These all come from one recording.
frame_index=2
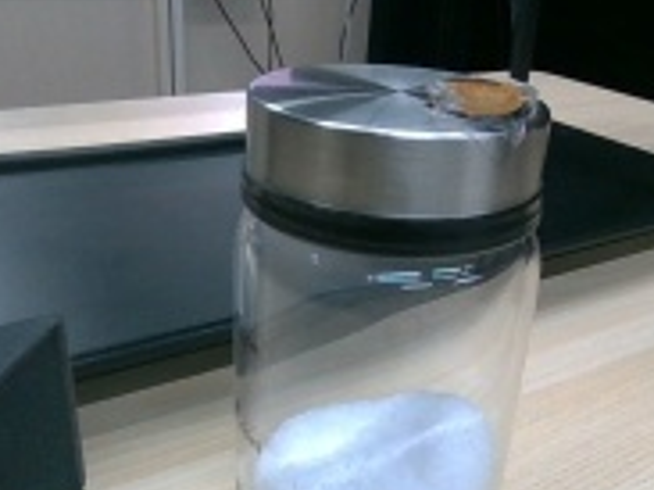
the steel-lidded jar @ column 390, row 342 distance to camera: 13.5 centimeters
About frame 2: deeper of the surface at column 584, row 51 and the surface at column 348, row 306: the surface at column 584, row 51
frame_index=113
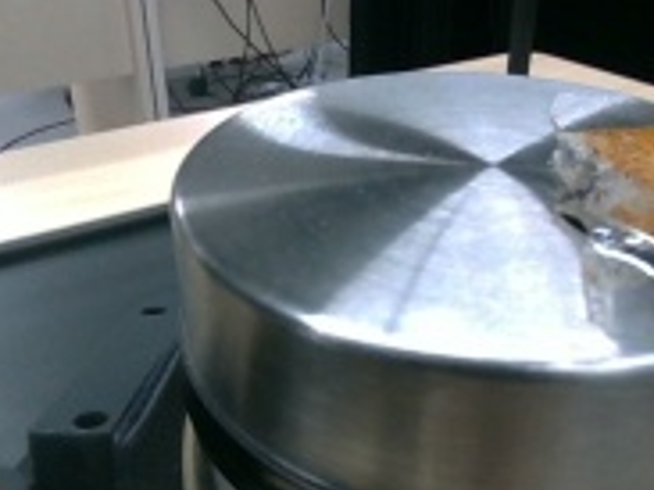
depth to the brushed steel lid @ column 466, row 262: 6.2 centimeters
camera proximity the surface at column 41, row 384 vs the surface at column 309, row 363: the surface at column 309, row 363
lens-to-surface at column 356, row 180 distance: 7.5 centimeters
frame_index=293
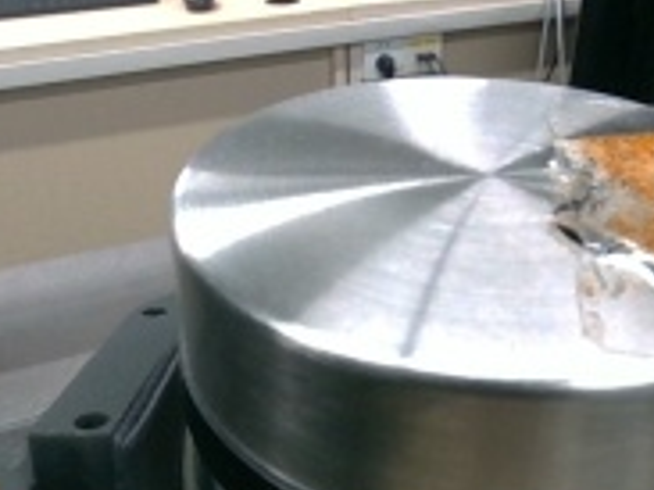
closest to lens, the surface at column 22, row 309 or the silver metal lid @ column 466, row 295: the silver metal lid @ column 466, row 295
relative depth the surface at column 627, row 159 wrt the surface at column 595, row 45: -108.7 centimeters
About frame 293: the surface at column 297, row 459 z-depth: 6.2 centimeters
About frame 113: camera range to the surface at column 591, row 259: 6.2 centimeters
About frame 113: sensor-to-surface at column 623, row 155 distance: 7.6 centimeters
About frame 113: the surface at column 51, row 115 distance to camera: 242.5 centimeters
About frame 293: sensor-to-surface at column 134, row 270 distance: 223.5 centimeters
